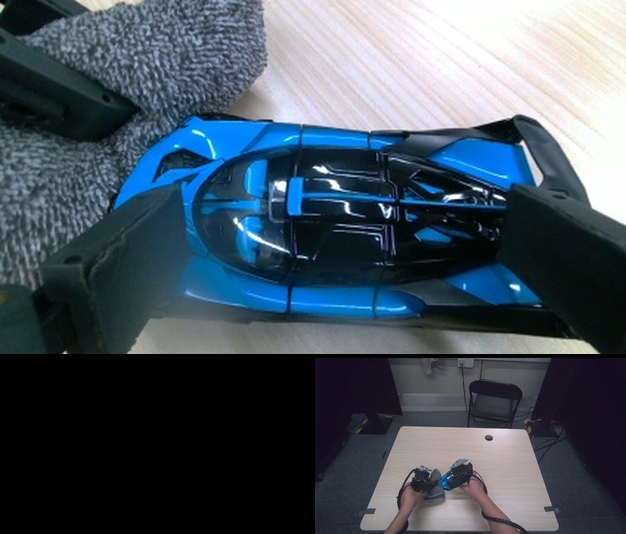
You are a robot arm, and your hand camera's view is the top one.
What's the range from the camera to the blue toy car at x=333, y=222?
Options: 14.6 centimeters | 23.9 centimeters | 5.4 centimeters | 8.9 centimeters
8.9 centimeters
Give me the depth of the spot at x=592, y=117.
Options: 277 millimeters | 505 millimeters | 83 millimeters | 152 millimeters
152 millimeters
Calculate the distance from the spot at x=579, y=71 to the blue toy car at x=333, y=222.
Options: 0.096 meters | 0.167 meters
0.167 meters
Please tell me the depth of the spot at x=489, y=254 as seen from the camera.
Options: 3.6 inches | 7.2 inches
3.6 inches
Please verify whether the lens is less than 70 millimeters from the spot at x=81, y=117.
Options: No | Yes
No
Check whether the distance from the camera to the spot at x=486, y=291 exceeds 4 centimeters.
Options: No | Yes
Yes
